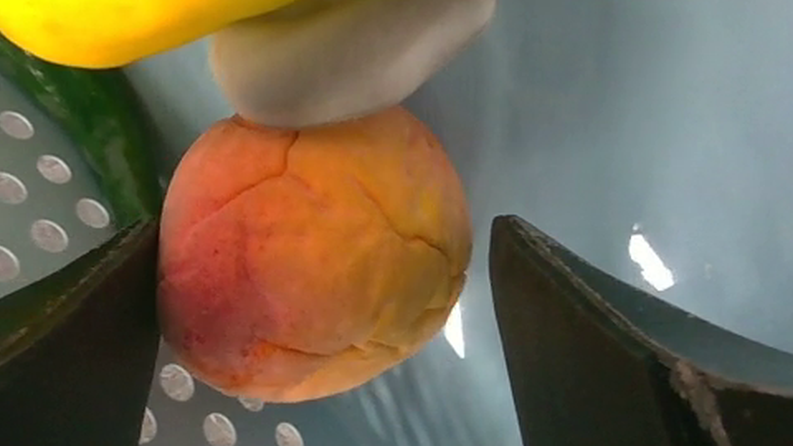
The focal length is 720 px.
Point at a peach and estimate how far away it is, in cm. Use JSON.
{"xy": [313, 220], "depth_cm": 11.5}
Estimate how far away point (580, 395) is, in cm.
9.7
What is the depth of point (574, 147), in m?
0.16
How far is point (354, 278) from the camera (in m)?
0.11
